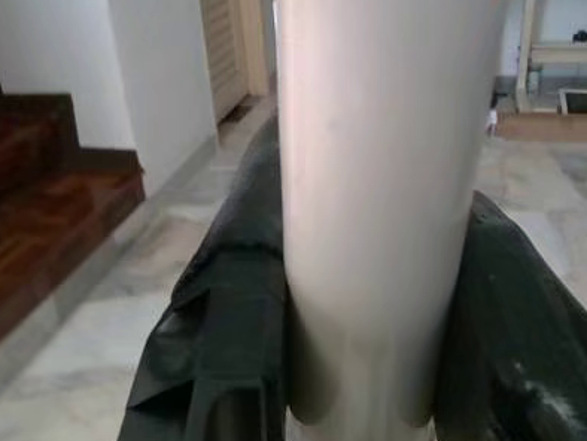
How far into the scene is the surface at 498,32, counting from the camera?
That's 6.4 cm.

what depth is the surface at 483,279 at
Estimated at 6.6 cm.

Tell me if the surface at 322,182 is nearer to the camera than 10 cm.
yep

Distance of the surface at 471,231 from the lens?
Roughly 7.2 cm from the viewpoint.

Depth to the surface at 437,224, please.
About 6.2 cm.

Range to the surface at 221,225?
Somewhere near 7.9 cm.

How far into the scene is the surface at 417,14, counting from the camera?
Roughly 6.3 cm from the viewpoint.

